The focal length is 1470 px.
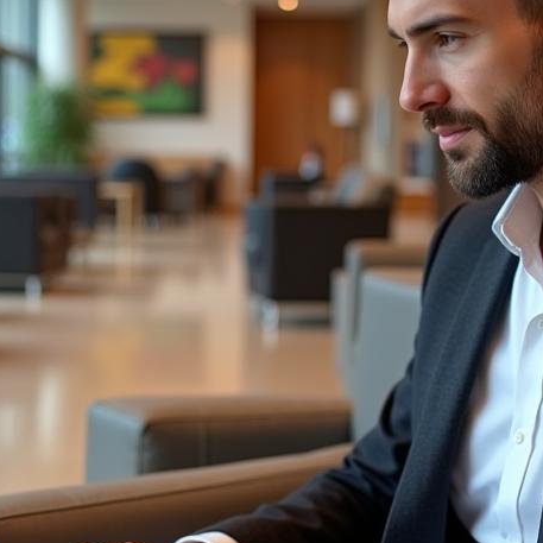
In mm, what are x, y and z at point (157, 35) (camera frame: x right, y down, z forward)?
(-1781, -3682, 23014)

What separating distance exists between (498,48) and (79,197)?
1324 cm

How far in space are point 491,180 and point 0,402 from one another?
5.26m

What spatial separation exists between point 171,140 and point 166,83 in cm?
88

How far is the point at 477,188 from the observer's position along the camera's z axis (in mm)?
1488

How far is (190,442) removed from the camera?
2637mm

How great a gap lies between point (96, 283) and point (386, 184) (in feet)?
9.58

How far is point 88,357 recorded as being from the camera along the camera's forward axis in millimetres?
7930

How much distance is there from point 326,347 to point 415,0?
7.16 metres

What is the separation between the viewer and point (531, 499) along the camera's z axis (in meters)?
1.52

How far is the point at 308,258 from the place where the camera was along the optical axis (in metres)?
9.60

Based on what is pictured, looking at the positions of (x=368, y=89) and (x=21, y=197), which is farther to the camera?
(x=368, y=89)

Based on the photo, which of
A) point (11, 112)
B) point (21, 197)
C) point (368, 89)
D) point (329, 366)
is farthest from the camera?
point (368, 89)

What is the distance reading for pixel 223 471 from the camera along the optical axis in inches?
85.6

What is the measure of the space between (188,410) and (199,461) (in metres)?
0.10

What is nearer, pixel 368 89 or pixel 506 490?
pixel 506 490

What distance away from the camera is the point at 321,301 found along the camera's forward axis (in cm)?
967

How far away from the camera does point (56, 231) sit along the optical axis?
11.5 m

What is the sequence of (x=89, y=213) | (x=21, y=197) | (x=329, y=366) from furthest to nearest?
1. (x=89, y=213)
2. (x=21, y=197)
3. (x=329, y=366)

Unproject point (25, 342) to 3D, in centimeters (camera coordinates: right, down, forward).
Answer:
(-143, 41, 850)

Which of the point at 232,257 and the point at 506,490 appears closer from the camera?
the point at 506,490

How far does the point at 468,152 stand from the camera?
1470 millimetres

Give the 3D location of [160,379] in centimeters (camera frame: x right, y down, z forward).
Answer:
(-54, 53, 720)
